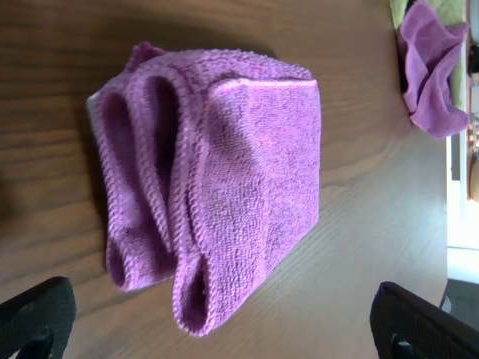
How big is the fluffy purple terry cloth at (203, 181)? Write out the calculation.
True size ≈ 10.8 cm
Opposite edges: (200, 335), (207, 50)
Size in pixels = √((207 - 200)² + (335 - 50)²) = 285 px
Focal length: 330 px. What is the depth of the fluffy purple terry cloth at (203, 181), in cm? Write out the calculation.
Distance from the camera = focal length · true size / size in pixels = 330 · 10.8 / 285 = 12.5 cm
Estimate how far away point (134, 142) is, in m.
0.125
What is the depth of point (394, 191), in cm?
47.1
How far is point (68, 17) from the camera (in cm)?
12.6
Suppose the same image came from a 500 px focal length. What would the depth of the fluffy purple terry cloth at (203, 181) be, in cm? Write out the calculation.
Distance from the camera = focal length · true size / size in pixels = 500 · 10.8 / 285 = 18.9 cm
